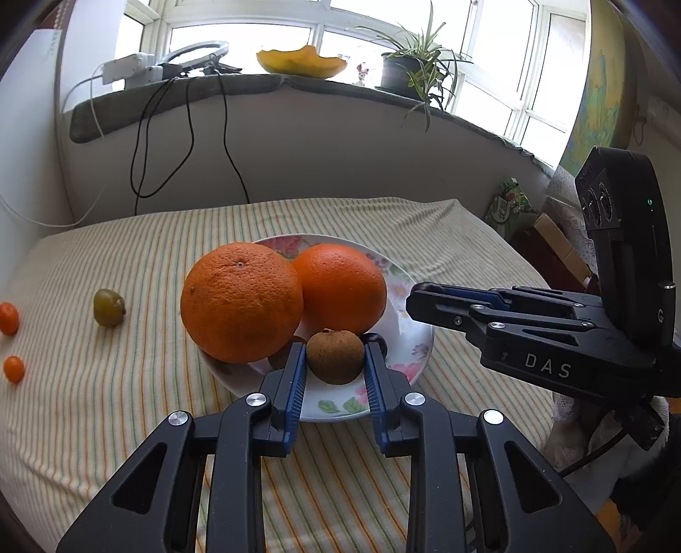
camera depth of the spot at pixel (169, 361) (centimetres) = 16
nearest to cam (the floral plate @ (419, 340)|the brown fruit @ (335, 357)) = brown fruit
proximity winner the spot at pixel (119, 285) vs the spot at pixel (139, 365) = spot at pixel (139, 365)
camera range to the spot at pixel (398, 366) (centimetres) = 16
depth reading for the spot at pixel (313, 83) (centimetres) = 38
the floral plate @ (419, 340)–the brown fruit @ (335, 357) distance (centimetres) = 9
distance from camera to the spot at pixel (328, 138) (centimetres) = 46
